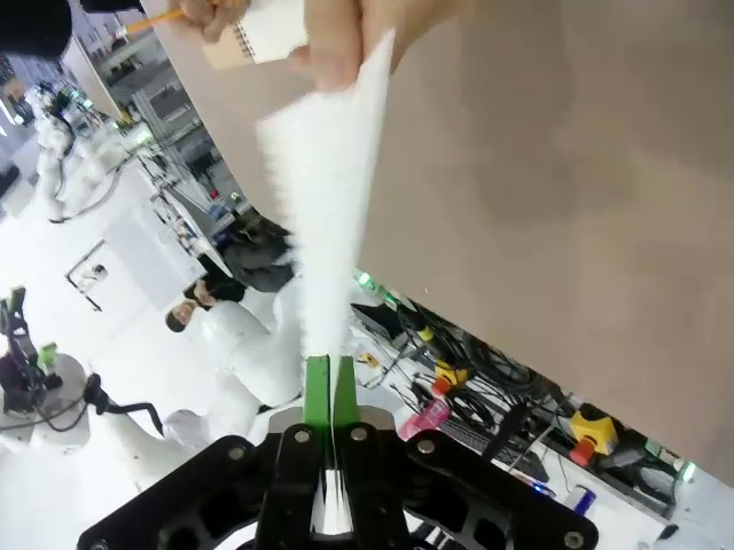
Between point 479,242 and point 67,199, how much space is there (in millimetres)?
2232

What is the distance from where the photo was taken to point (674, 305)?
23.2cm

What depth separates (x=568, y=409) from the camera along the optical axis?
731 millimetres

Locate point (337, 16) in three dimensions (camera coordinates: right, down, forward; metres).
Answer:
(-0.010, -0.090, 0.120)

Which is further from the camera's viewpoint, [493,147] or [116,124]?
[116,124]

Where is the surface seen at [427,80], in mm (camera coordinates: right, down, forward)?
(42, -144, 270)

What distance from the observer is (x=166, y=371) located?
2319mm

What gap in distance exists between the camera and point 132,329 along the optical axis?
7.332ft

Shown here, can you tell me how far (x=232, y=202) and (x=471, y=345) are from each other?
2.372 metres

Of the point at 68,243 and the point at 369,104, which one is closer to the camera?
the point at 369,104

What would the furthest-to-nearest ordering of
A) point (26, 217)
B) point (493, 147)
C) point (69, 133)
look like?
1. point (26, 217)
2. point (69, 133)
3. point (493, 147)

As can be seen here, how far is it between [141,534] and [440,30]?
0.282 meters

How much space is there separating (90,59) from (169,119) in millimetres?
542

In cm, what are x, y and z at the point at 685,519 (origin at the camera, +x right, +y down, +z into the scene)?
(41.8, 31.1, 36.7)

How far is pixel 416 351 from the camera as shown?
3.517 feet

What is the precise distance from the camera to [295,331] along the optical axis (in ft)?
2.522

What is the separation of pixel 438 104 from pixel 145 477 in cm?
85.0

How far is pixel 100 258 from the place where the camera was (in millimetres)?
2072

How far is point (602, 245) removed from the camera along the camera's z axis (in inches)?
10.03

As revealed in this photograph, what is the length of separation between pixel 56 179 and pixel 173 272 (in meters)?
0.892

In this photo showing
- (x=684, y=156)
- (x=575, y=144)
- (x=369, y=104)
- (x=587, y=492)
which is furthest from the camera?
(x=587, y=492)

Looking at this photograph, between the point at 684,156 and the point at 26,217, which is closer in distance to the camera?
the point at 684,156

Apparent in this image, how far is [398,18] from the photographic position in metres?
0.121
